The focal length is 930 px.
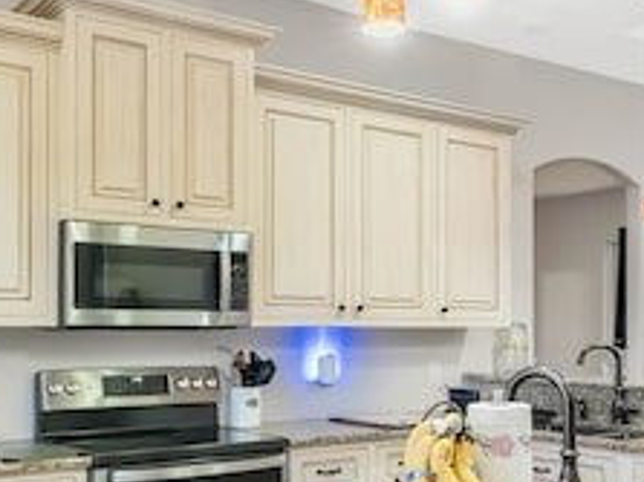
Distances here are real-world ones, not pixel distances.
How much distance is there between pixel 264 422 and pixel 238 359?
338 millimetres

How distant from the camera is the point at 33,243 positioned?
11.0 ft

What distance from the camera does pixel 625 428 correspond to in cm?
394

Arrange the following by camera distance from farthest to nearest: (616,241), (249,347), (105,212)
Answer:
1. (616,241)
2. (249,347)
3. (105,212)

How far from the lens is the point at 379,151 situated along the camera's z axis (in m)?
4.30

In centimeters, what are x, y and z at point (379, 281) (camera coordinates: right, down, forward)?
(27, 19, 425)

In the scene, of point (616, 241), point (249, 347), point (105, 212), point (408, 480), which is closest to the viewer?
point (408, 480)

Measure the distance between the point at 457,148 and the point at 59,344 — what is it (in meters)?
2.06

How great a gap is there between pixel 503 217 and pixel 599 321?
133 inches

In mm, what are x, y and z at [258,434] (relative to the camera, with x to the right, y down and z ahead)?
(-250, 791, 3766)

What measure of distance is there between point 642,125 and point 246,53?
299 centimetres

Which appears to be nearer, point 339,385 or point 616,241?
point 339,385

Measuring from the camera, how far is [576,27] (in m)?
4.87

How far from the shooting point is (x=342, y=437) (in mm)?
3744

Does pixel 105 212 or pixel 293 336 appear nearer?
pixel 105 212

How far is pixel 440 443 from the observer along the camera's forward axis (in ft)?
5.12

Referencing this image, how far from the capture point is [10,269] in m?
3.31

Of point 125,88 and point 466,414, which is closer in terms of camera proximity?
point 466,414

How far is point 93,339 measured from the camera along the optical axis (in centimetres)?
380

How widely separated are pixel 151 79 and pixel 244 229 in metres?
0.66

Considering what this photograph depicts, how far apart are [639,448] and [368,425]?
120cm

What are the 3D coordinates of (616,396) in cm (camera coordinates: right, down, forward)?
(133, 70, 406)

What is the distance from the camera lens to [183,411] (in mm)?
3927
